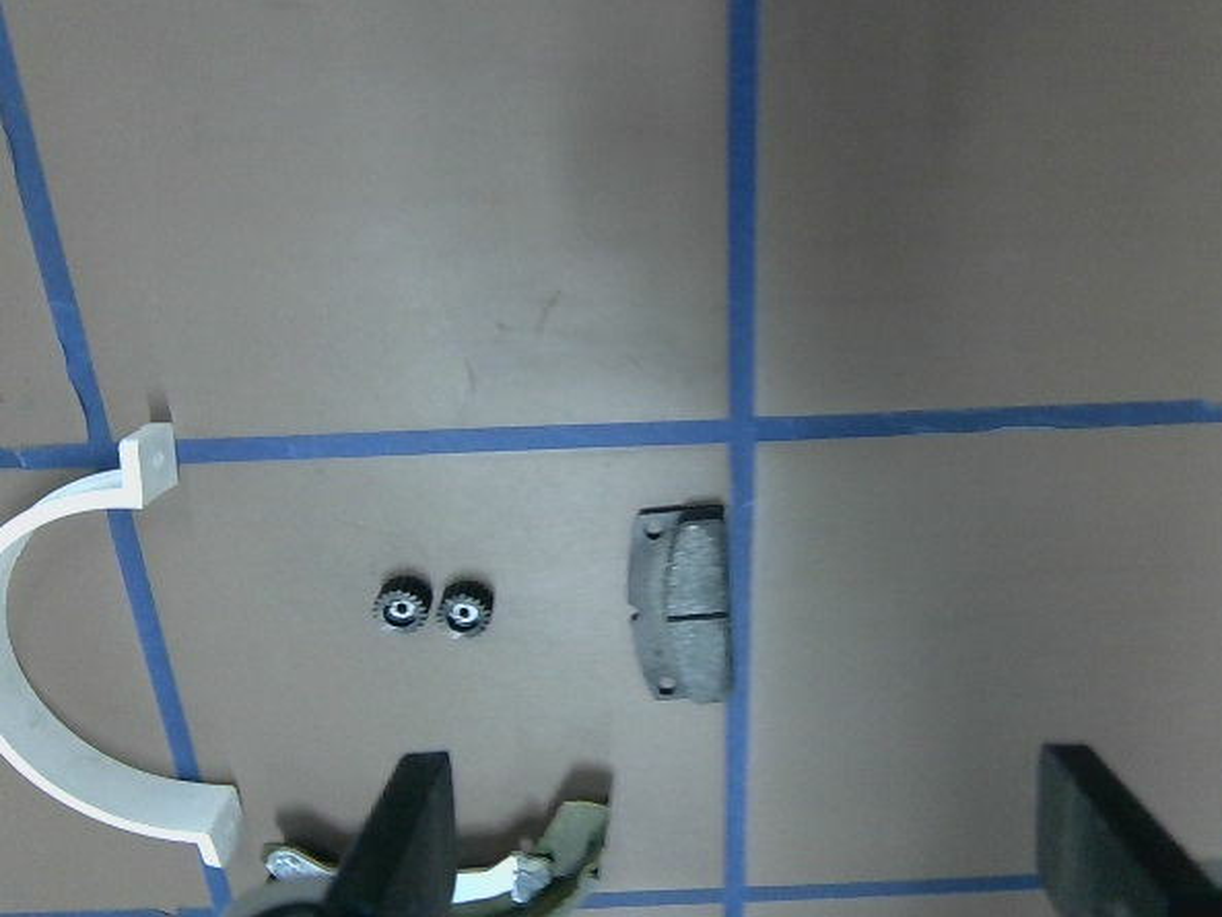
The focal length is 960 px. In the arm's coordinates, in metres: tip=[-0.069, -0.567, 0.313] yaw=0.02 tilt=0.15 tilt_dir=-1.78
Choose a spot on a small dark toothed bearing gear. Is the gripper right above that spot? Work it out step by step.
Small dark toothed bearing gear: pixel (400, 606)
Going straight down, the gripper lands at: (719, 430)
Offset right in the image ≈ -0.132 m
Offset up in the image ≈ -0.074 m
Image right, in the arm's axes = (cos(yaw), sin(yaw)) = (cos(0.02), sin(0.02)) = (1.000, 0.020)
Image up, in the arm's axes = (-sin(yaw), cos(yaw)) = (-0.020, 1.000)
Move = offset right * image right + offset up * image up = -0.132 * (1.000, 0.020) + (-0.074) * (-0.020, 1.000) = (-0.131, -0.077) m
New position = tip + move = (-0.069, -0.567) + (-0.131, -0.077) = (-0.200, -0.644) m
Distance to move = sqrt((-0.131)^2 + (-0.077)^2) = 0.152 m
Lined up (within 0.02 m)? 0.152 >= 0.02, so no
